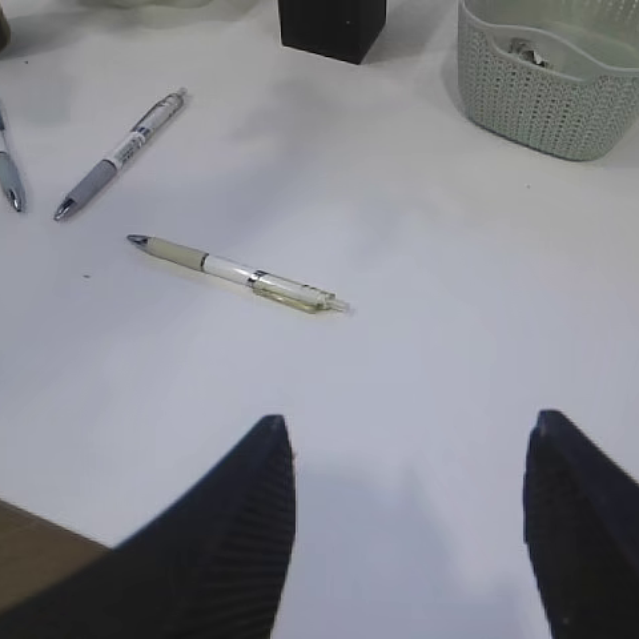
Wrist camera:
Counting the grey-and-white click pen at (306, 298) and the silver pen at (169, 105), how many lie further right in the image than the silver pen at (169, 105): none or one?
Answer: one
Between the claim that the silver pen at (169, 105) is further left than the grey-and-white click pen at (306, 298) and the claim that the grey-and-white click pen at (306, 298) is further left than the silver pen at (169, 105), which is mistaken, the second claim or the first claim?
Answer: the second claim
